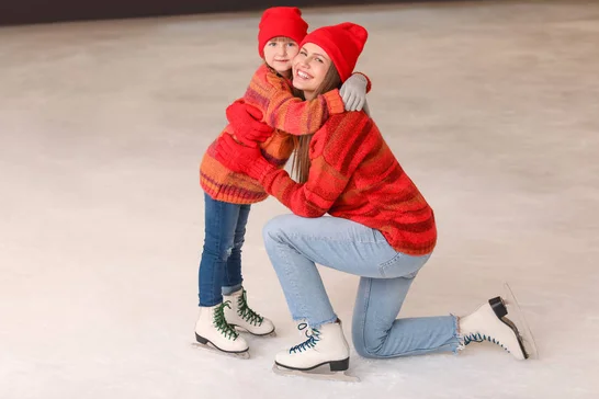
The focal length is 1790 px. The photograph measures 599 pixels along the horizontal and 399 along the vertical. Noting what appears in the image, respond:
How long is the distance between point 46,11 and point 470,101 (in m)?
7.36

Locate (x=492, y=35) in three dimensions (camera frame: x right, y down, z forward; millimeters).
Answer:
(1468, -1251, 13662)

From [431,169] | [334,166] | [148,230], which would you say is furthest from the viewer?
[431,169]

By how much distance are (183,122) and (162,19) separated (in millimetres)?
7035

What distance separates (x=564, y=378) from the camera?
15.1 ft

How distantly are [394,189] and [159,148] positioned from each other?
4.37m

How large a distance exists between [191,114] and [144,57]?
314 centimetres

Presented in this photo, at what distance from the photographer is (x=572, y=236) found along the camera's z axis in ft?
20.8

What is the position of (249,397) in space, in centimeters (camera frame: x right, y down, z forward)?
(-13, 50, 449)

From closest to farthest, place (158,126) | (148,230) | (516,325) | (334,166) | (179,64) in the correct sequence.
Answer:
1. (334,166)
2. (516,325)
3. (148,230)
4. (158,126)
5. (179,64)

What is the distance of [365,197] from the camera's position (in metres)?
4.36

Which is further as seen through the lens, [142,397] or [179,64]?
[179,64]

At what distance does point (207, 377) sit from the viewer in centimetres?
468

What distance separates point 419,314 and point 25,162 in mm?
3476

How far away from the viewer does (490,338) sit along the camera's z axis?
4727mm

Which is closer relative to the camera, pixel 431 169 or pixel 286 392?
pixel 286 392

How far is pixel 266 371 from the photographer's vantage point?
15.5 feet

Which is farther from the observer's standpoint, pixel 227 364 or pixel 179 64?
pixel 179 64

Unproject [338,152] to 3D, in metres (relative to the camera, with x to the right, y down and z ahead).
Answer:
(0.09, -0.11, 4.20)

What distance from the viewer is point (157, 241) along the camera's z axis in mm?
6386

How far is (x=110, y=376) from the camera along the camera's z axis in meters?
4.73

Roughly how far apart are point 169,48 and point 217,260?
884 centimetres

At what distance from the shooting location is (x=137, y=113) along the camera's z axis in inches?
389
